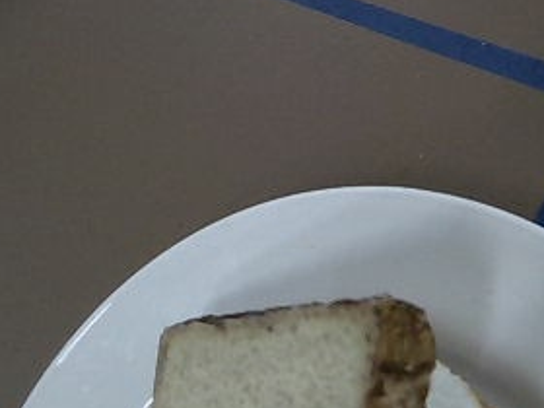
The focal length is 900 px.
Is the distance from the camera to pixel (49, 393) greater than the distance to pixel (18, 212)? no
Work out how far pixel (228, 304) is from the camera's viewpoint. 0.268 m
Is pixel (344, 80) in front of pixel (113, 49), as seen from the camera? yes
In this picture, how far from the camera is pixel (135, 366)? 0.275 m
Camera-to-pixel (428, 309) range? 0.244 m
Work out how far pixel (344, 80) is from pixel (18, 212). 0.144 m
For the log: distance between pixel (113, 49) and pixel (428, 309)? 0.194 m
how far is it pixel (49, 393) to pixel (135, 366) 0.027 m
